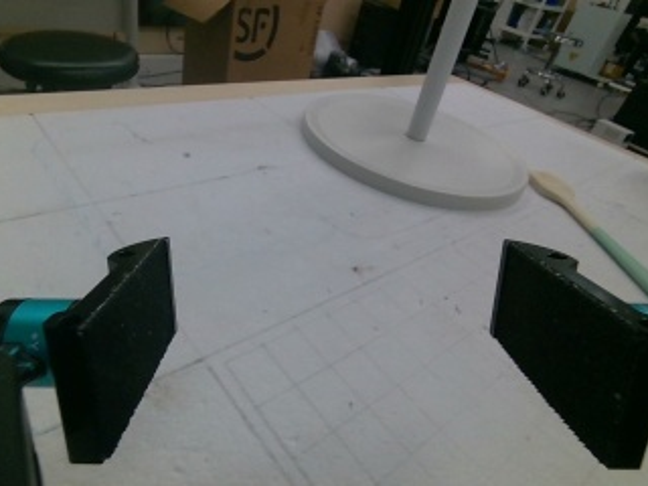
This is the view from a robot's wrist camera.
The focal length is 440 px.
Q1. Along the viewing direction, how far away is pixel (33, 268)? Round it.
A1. Somewhere near 19 cm.

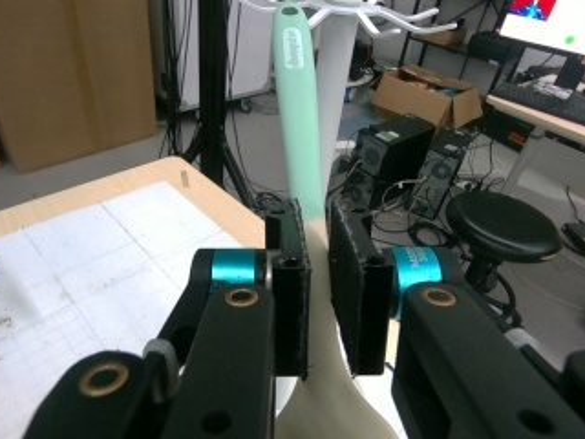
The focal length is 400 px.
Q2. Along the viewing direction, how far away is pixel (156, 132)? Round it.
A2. Somewhere near 224 cm.

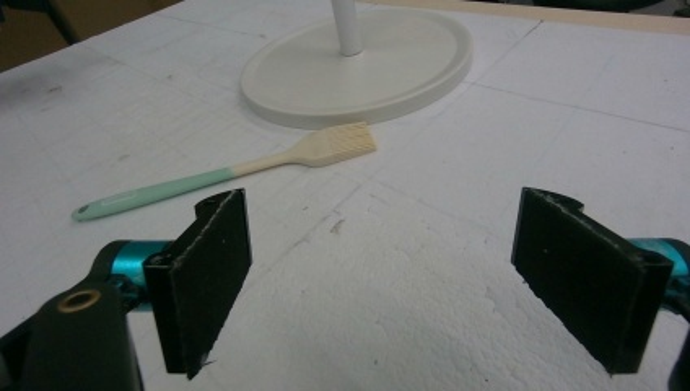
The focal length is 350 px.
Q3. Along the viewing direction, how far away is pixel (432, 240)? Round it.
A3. Somewhere near 17 cm.

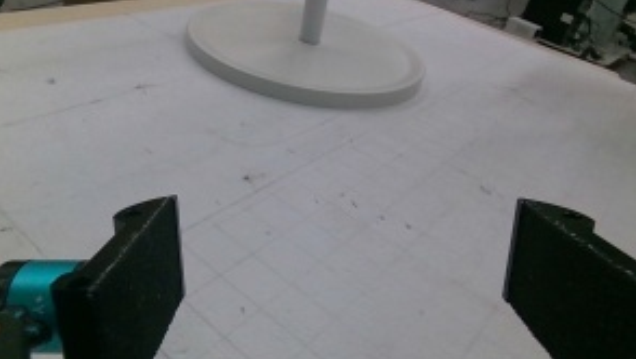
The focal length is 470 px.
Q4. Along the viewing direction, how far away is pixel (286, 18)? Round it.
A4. Somewhere near 47 cm.

